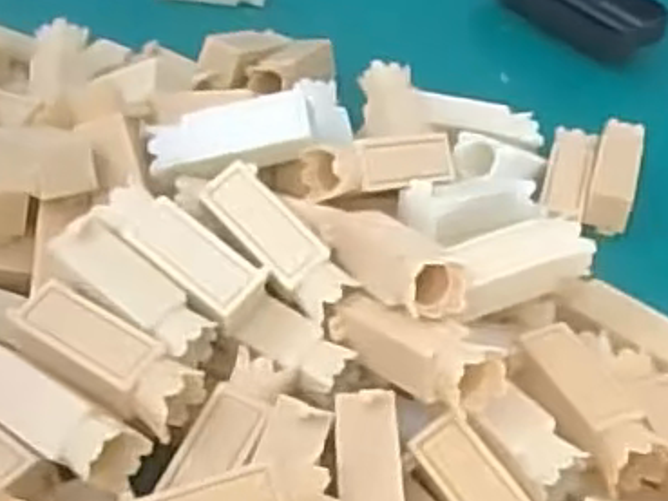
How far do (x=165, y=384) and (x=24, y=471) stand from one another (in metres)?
0.05

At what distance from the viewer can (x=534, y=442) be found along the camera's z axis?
33.1 cm

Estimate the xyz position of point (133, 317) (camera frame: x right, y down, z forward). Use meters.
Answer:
(-0.064, 0.021, 0.342)

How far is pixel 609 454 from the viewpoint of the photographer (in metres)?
0.33

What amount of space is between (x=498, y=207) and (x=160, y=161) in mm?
127

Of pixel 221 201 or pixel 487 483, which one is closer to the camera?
pixel 487 483

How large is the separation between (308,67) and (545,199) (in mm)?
131

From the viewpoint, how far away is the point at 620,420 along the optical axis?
0.34 metres

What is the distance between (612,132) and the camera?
0.49m

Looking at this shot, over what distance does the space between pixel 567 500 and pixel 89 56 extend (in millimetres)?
298

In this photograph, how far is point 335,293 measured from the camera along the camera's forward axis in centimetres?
35.6

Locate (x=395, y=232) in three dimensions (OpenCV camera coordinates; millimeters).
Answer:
(21, -6, 356)

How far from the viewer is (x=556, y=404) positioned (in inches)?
13.64

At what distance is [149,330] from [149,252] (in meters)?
0.03

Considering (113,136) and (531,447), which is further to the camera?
(113,136)

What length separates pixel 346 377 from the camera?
0.35 meters

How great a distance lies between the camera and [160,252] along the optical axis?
35.1 centimetres

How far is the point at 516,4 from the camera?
59.7cm

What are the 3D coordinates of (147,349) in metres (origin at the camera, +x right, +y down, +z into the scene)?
(-0.058, 0.031, 0.332)

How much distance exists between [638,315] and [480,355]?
0.11 meters
